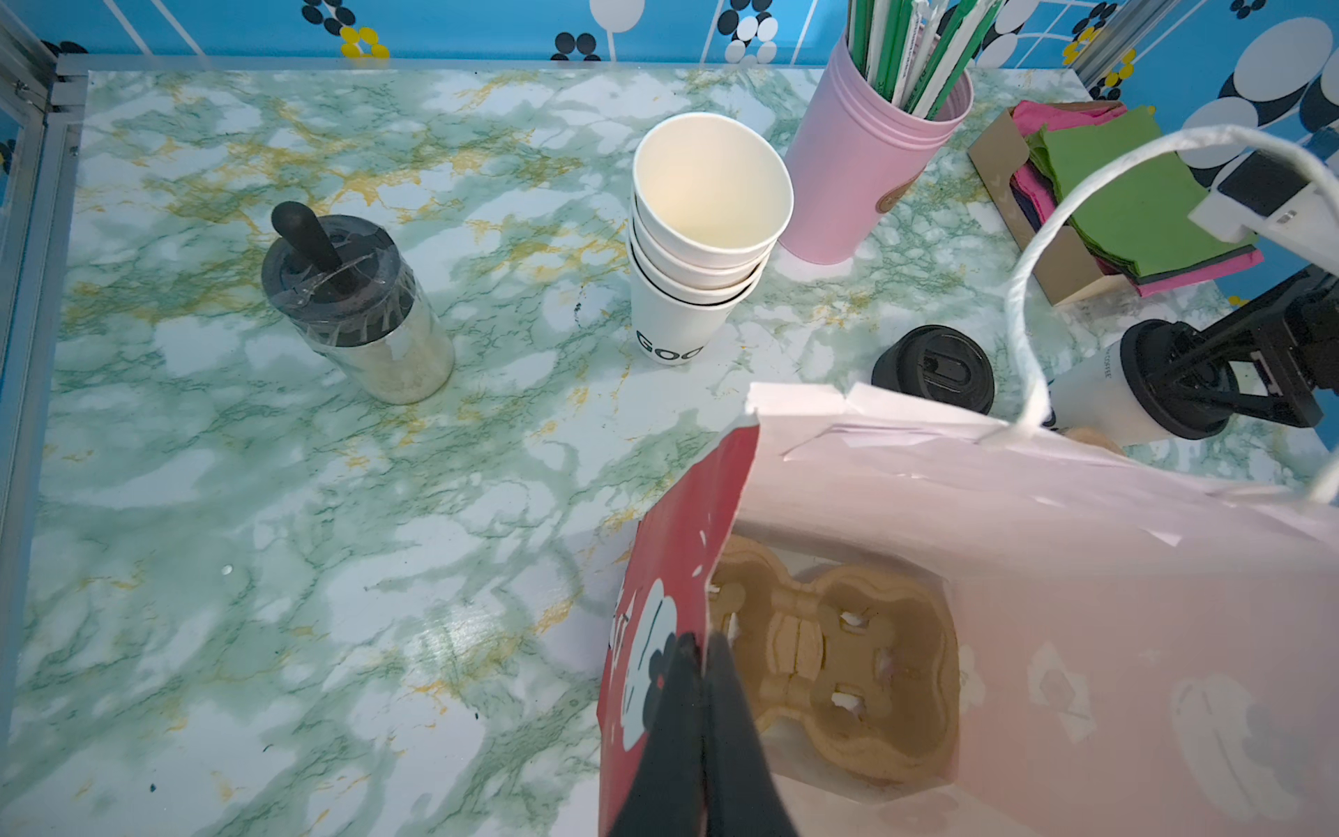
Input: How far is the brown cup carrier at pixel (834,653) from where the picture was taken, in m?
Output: It's 0.267 metres away.
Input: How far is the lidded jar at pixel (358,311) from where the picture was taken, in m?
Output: It's 0.238 metres away.
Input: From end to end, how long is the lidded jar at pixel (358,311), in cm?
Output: That's around 14.0 centimetres.
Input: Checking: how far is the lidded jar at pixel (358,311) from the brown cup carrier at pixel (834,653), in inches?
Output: That's roughly 12.2 inches.
